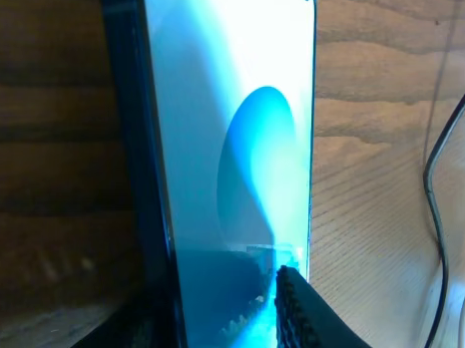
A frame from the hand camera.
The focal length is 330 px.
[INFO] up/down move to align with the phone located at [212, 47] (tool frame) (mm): up 65
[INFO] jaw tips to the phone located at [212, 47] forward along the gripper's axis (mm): 5
